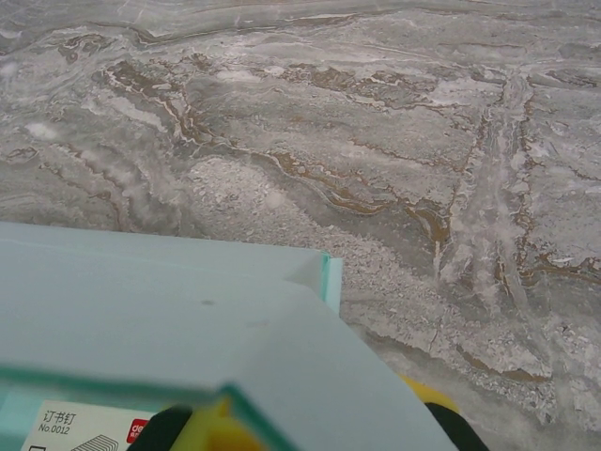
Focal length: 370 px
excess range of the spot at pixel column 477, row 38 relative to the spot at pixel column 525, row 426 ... 6.2 in
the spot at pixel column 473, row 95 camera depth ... 10.5 in
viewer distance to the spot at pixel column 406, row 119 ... 10.1 in
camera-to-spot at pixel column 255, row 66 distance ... 12.1 in
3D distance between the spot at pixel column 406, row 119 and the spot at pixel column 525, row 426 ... 7.5 in
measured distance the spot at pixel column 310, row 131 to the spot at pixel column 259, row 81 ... 2.9 in
